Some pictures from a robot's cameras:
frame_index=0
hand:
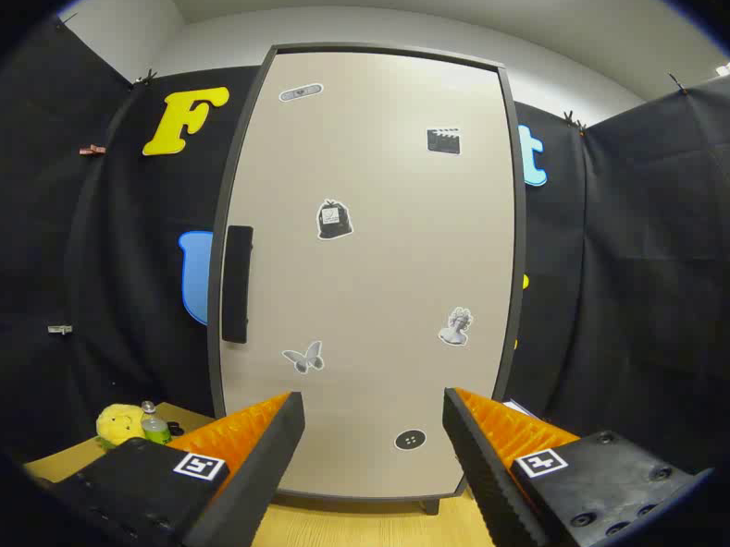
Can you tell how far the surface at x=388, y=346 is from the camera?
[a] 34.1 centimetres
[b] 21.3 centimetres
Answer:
[a] 34.1 centimetres
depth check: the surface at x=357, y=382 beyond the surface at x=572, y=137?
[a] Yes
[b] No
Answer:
[b] No
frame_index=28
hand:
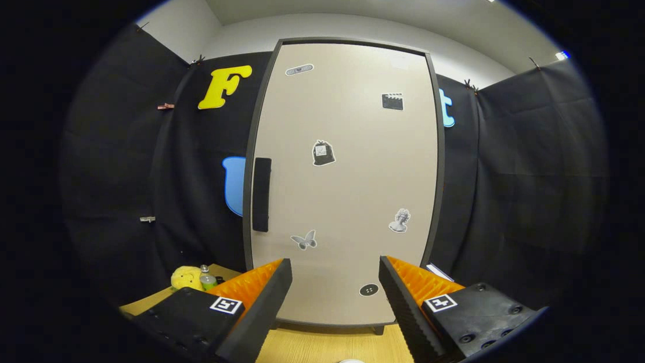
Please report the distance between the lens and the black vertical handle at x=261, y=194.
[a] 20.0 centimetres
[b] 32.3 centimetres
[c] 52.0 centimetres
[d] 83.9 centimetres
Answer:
[b] 32.3 centimetres
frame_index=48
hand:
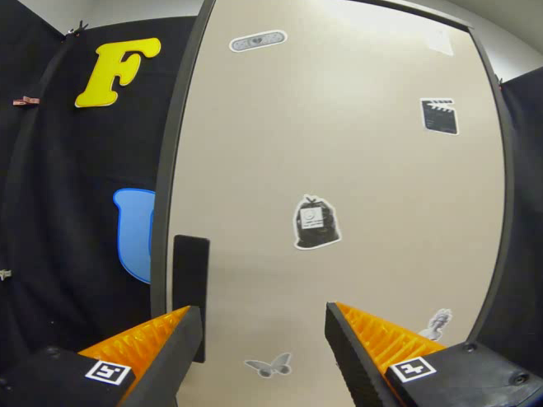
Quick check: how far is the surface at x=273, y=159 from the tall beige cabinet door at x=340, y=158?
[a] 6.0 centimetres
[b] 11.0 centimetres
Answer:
[a] 6.0 centimetres
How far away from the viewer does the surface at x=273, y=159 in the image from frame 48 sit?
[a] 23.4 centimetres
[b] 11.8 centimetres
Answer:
[a] 23.4 centimetres
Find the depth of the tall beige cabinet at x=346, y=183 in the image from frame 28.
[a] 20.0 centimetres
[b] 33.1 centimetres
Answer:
[b] 33.1 centimetres
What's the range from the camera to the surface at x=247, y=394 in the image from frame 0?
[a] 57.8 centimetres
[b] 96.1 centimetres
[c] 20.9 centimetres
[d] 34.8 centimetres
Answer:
[d] 34.8 centimetres
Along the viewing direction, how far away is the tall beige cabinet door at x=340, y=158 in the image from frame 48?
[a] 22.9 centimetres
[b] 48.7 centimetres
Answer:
[a] 22.9 centimetres
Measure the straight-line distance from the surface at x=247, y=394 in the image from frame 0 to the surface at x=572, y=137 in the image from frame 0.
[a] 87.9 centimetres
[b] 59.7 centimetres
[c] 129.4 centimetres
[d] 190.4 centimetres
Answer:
[c] 129.4 centimetres
